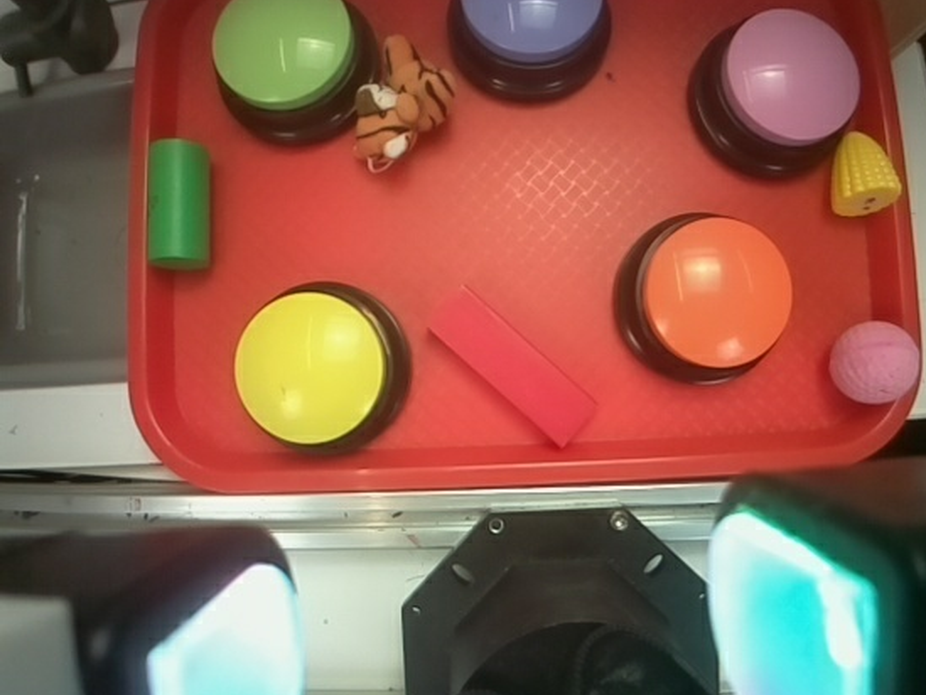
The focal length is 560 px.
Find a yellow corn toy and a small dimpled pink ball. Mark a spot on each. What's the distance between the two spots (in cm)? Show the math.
Yellow corn toy: at (866, 174), depth ≈ 27.5 cm
Small dimpled pink ball: at (876, 361), depth ≈ 26.0 cm
Gap in the image plane ≈ 9.6 cm
Depth gap = 27.5 − 26.0 = 1.5 cm
Total distance = √(gap in the image plane² + depth gap²) = √(9.6² + 1.5²) = 9.7 cm
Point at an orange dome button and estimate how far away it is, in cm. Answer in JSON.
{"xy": [712, 297], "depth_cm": 26.1}
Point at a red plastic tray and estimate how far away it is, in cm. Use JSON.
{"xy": [522, 201], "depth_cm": 29.7}
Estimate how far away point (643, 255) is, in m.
0.272
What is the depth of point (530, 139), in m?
0.298
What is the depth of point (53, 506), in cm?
28.8
